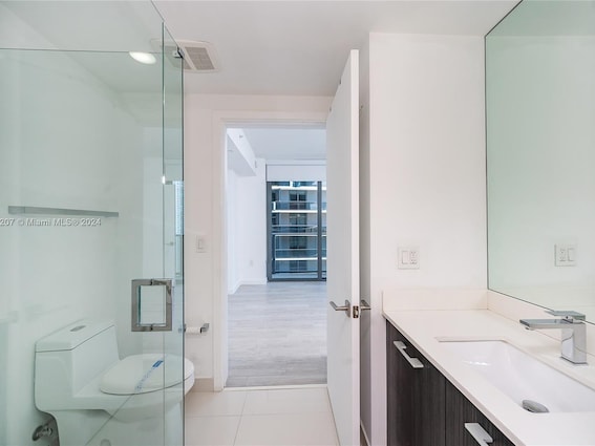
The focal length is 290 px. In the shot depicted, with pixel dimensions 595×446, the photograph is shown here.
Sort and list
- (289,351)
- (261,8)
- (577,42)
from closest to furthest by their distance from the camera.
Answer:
(577,42), (261,8), (289,351)

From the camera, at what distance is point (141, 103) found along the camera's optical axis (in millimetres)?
1642

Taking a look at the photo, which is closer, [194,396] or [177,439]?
[177,439]

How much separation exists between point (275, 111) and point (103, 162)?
122 centimetres

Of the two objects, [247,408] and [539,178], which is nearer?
[539,178]

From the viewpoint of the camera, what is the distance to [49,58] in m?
1.28

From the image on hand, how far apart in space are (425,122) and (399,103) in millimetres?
171

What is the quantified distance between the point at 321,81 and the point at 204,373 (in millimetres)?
2320

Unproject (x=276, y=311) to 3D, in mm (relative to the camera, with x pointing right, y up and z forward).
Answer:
(-297, -1268, 4138)

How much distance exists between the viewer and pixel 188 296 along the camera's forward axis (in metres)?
2.19

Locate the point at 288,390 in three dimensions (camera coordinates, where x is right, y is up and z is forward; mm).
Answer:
(-69, -1271, 2177)

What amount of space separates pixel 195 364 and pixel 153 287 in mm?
1001

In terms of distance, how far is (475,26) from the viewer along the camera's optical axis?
146cm

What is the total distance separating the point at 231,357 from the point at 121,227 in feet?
5.69

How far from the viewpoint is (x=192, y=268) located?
2196 millimetres

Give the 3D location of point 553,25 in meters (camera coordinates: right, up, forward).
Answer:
(1.06, 0.81, 1.17)

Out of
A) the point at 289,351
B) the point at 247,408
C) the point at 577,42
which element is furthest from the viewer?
the point at 289,351

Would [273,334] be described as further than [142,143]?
Yes

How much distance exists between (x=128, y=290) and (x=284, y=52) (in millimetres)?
1588

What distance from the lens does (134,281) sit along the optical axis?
1542mm

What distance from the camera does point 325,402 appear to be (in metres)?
2.03

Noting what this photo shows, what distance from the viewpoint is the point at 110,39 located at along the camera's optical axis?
1.45 m

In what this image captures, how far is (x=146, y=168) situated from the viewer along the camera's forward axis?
1.65 metres
